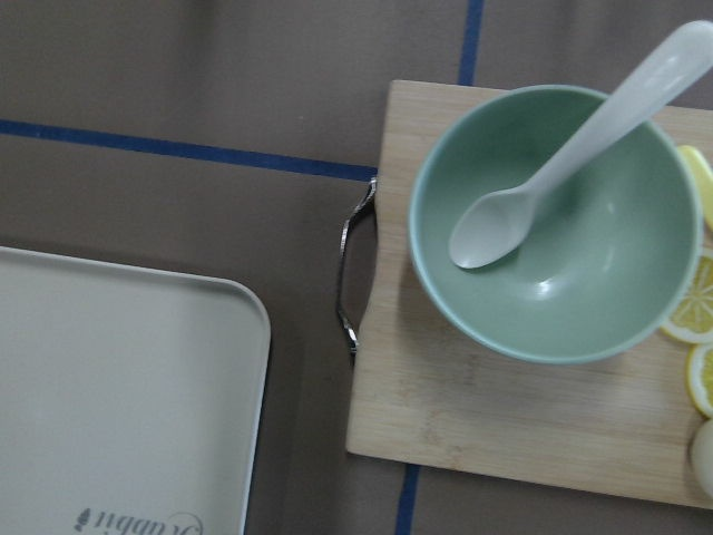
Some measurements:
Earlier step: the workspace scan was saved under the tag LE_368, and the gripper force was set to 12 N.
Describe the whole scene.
A green bowl holding a white spoon sits on a wooden board with a metal handle, and yellow lemon-like slices lie at the right edge. A pale tray with printed lettering is at the lower left. Everything rests on a brownish surface marked with blue lines.
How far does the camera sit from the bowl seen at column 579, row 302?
28.4 cm
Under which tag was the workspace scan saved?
The workspace scan was saved under the tag LE_368.
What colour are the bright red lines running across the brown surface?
Blue
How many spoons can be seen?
One
